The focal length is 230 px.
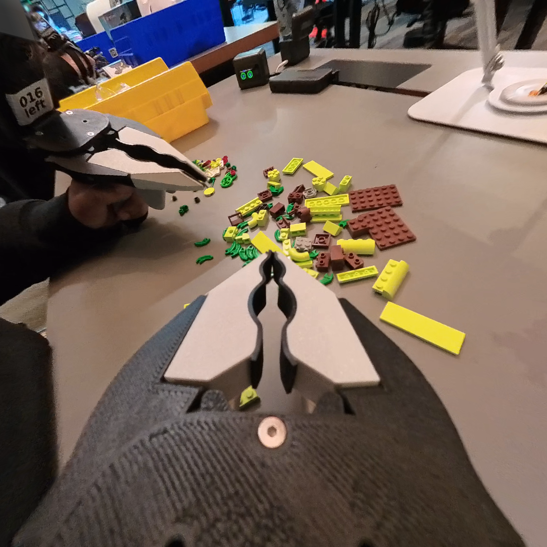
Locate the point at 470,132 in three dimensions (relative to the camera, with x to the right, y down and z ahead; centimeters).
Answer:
(23.4, -16.7, 27.2)

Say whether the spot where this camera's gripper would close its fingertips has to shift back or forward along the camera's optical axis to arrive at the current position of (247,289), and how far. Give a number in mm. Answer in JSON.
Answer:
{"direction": "back", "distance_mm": 53}

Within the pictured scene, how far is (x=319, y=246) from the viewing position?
0.726 feet

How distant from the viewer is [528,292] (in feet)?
0.513

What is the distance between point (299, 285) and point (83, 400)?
213 millimetres

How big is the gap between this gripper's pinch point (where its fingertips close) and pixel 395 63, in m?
0.552

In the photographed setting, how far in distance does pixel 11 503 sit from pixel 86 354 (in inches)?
3.88

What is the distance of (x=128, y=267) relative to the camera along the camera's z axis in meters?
0.276

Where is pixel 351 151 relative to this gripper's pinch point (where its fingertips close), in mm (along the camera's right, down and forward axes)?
(105, -148, 155)

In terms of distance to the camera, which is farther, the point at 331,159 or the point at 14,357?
the point at 331,159

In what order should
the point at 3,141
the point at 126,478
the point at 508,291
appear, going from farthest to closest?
the point at 3,141
the point at 508,291
the point at 126,478

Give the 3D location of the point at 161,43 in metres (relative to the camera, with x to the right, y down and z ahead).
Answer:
(-0.303, -0.625, 0.624)

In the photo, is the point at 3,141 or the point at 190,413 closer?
the point at 190,413

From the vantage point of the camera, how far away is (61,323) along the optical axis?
247 millimetres

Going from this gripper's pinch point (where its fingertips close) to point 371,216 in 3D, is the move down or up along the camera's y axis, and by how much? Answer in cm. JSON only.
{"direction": "up", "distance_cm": 4.2}

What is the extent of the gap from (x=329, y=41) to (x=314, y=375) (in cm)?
344.2

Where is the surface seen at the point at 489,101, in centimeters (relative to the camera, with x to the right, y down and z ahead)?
(27.0, -21.6, 28.7)

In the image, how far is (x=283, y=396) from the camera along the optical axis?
6.11 inches

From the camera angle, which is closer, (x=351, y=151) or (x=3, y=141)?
(x=351, y=151)

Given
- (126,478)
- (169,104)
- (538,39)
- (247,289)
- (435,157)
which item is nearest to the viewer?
(126,478)

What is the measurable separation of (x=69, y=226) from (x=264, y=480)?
34.6 cm

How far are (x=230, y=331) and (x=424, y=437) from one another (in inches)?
2.31

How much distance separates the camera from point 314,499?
4.1cm

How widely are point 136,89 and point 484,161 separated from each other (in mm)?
525

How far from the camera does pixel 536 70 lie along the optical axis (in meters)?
0.308

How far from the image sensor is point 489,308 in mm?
156

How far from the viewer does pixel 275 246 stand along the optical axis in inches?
8.95
